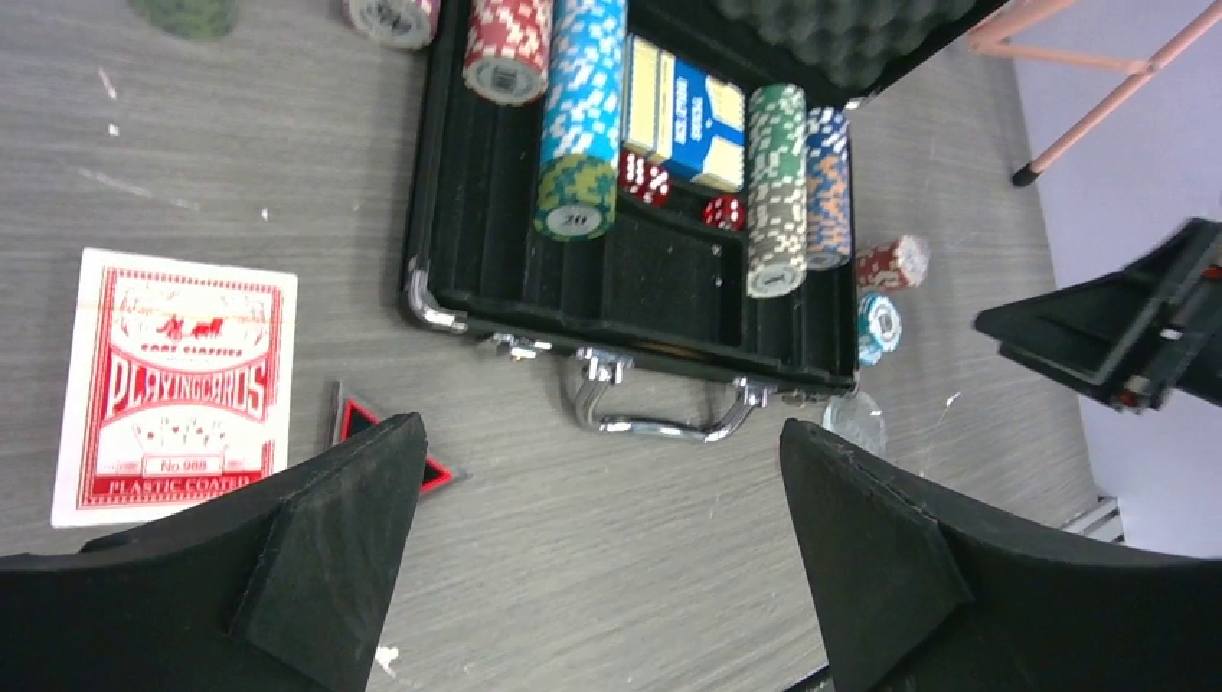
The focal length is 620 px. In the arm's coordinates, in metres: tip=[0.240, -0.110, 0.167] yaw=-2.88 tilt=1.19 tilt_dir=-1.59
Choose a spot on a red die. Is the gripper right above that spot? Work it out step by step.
Red die: at (724, 209)
Where the gripper would land: (405, 455)
Error right in the image ≈ 0.172 m
Error up in the image ≈ 0.150 m
Image right, in the arm's axes = (cos(yaw), sin(yaw)) = (cos(-2.88), sin(-2.88)) = (-0.966, -0.259)
Image up, in the arm's axes = (-sin(yaw), cos(yaw)) = (0.259, -0.966)
Move = error right * image right + error up * image up = 0.172 * (-0.966, -0.259) + 0.150 * (0.259, -0.966) = (-0.127, -0.189) m
Goal = tip + move = (0.240, -0.110) + (-0.127, -0.189) = (0.113, -0.299) m
Length of the move = sqrt((-0.127)^2 + (-0.189)^2) = 0.228 m
Lined up (within 0.02 m)? 0.228 >= 0.02, so no
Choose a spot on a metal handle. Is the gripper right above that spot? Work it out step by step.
Metal handle: at (604, 368)
Where the gripper would land: (405, 455)
Error right in the image ≈ 0.084 m
Error up in the image ≈ 0.043 m
Image right, in the arm's axes = (cos(yaw), sin(yaw)) = (cos(-2.88), sin(-2.88)) = (-0.966, -0.259)
Image up, in the arm's axes = (-sin(yaw), cos(yaw)) = (0.259, -0.966)
Move = error right * image right + error up * image up = 0.084 * (-0.966, -0.259) + 0.043 * (0.259, -0.966) = (-0.070, -0.063) m
Goal = tip + move = (0.240, -0.110) + (-0.070, -0.063) = (0.170, -0.173) m
Length of the move = sqrt((-0.070)^2 + (-0.063)^2) = 0.094 m
Lined up (within 0.02 m)? 0.094 >= 0.02, so no
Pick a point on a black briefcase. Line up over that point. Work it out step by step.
Black briefcase: at (630, 302)
Where the gripper would land: (405, 455)
Error right in the image ≈ 0.115 m
Error up in the image ≈ 0.087 m
Image right, in the arm's axes = (cos(yaw), sin(yaw)) = (cos(-2.88), sin(-2.88)) = (-0.966, -0.259)
Image up, in the arm's axes = (-sin(yaw), cos(yaw)) = (0.259, -0.966)
Move = error right * image right + error up * image up = 0.115 * (-0.966, -0.259) + 0.087 * (0.259, -0.966) = (-0.089, -0.114) m
Goal = tip + move = (0.240, -0.110) + (-0.089, -0.114) = (0.151, -0.224) m
Length of the move = sqrt((-0.089)^2 + (-0.114)^2) = 0.145 m
Lined up before moving (within 0.02 m)? 0.145 >= 0.02, so no
